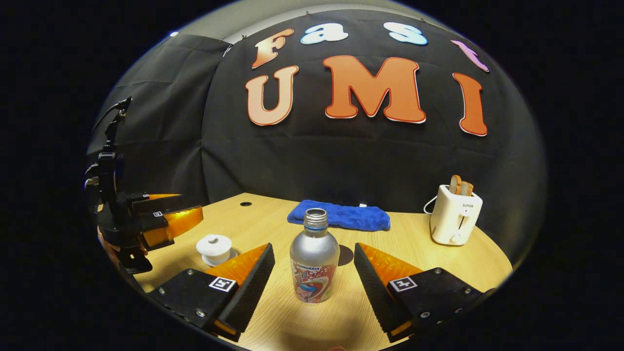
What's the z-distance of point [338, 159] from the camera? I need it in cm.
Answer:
Somewhere near 50.3 cm.
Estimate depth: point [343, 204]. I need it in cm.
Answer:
Somewhere near 54.5 cm.
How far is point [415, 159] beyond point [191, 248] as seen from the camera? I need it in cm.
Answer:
Just about 16.4 cm.
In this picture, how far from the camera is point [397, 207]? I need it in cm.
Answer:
It's about 48.0 cm away.
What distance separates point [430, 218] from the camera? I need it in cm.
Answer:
Around 41.2 cm.
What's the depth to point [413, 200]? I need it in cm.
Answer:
About 45.2 cm.
